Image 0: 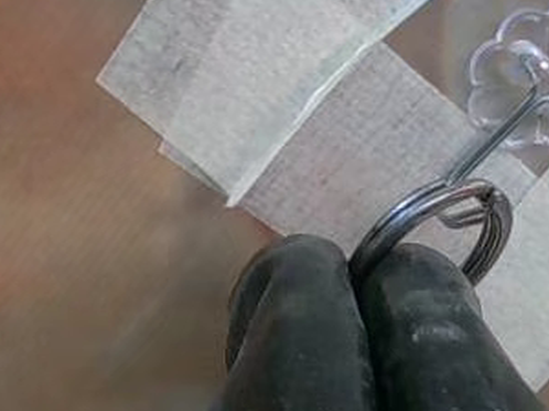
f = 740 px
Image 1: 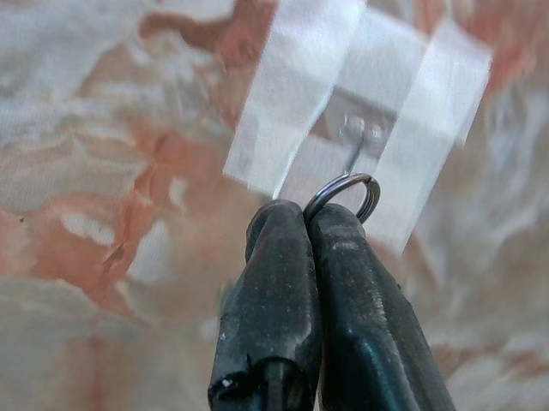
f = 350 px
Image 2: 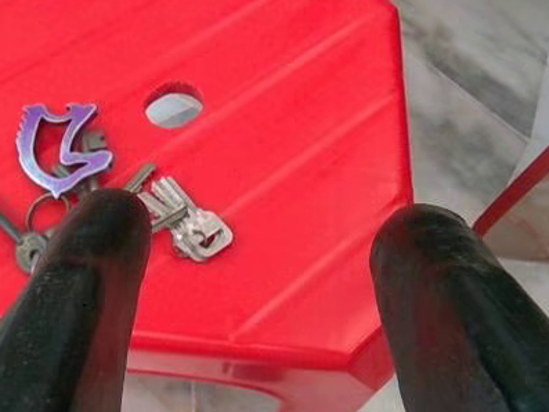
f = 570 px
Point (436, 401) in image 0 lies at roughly 6.2 centimetres from the camera.
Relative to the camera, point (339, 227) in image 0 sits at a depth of 12.8 centimetres.
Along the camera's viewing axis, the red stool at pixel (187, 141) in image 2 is 29.8 centimetres out.
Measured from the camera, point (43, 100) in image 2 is 29.8 centimetres away.
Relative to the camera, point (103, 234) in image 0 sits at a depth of 12.2 centimetres.
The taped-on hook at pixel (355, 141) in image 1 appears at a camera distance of 16.5 centimetres.
